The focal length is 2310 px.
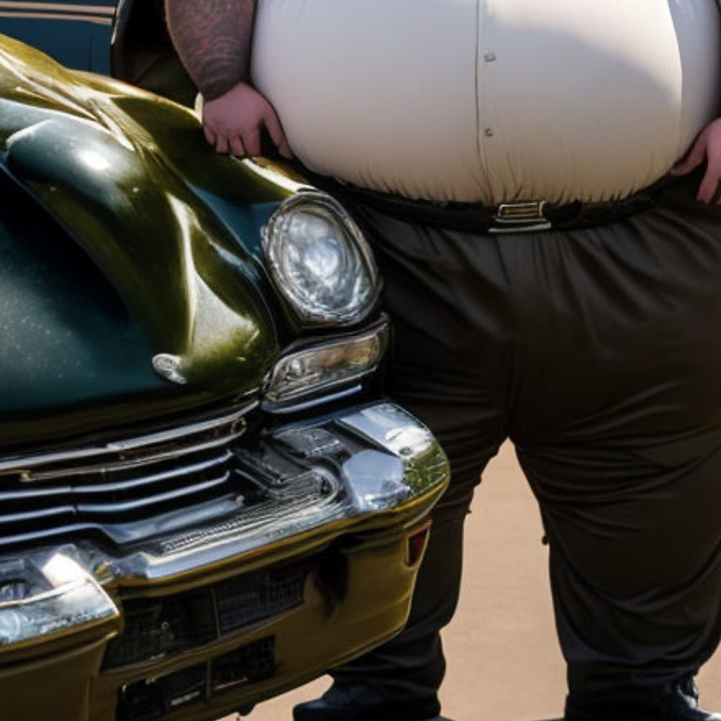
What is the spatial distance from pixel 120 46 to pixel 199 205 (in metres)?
0.93

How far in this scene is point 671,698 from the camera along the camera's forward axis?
4.37 metres

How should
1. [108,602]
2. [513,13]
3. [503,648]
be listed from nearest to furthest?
1. [108,602]
2. [513,13]
3. [503,648]

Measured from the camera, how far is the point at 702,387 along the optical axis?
4.21m

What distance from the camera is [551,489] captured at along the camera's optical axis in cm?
436

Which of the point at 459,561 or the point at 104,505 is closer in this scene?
the point at 104,505

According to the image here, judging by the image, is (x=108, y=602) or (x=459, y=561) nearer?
(x=108, y=602)

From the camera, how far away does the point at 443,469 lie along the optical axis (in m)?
3.88

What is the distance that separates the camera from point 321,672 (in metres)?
3.80

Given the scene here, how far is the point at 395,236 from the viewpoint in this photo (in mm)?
4143

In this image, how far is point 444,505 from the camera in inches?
171

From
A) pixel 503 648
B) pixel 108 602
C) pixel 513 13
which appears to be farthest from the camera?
pixel 503 648

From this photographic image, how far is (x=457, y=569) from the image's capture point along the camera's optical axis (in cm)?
448

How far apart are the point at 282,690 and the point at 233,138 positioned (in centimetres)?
102

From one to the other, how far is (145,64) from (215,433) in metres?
1.37

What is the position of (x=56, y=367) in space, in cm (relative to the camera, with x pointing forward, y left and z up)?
(342, 45, -1)

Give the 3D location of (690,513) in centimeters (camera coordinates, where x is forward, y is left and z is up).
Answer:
(429, -61, -28)

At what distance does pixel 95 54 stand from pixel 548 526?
3.77 m

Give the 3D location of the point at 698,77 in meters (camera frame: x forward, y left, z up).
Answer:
(4.03, -0.59, 0.50)

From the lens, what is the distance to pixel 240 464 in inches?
145

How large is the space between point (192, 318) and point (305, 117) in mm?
613

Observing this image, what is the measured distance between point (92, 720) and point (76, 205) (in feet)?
2.70

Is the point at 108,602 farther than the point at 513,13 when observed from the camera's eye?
No
